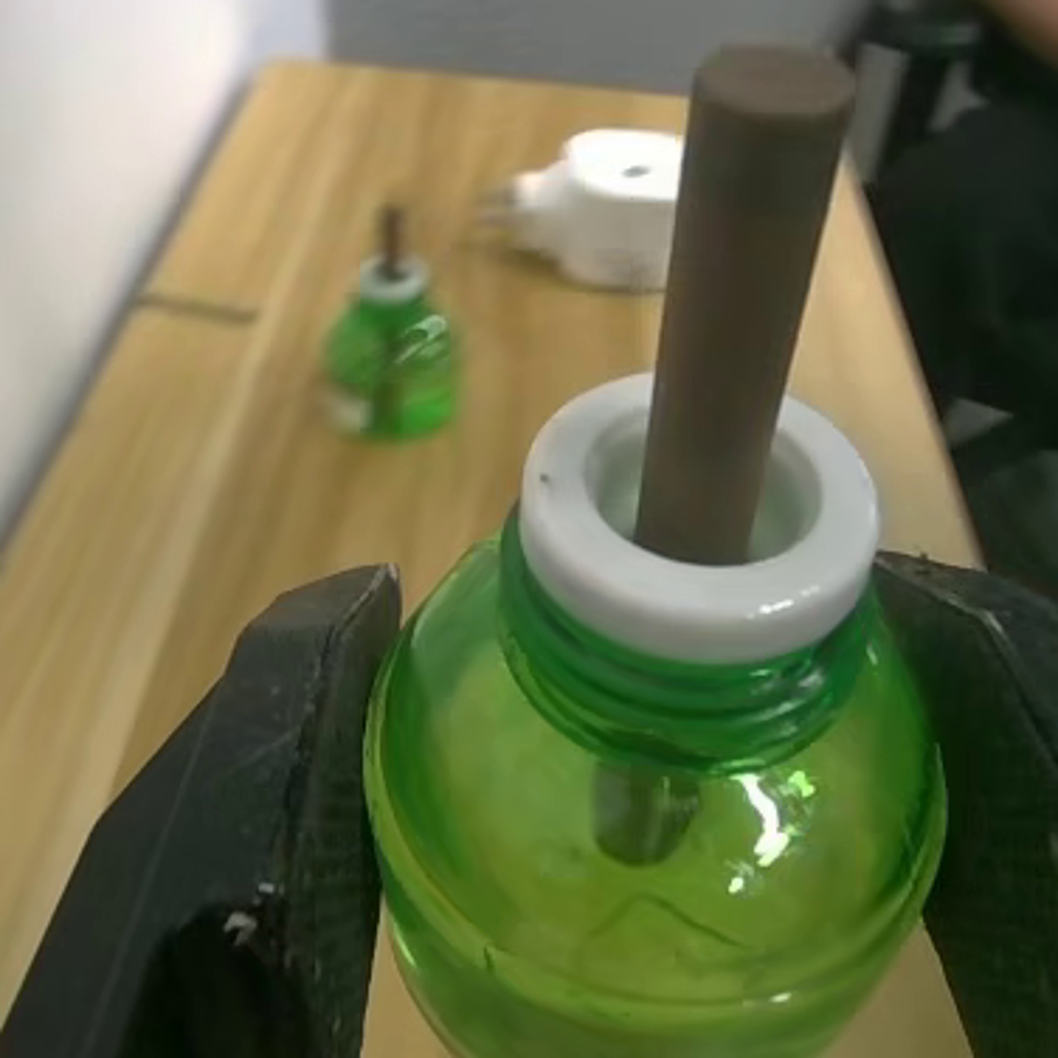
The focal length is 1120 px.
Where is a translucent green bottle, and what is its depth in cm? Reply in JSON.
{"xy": [586, 693], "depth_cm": 6.9}
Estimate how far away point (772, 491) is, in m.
0.075
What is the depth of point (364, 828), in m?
0.077
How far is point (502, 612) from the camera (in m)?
0.075
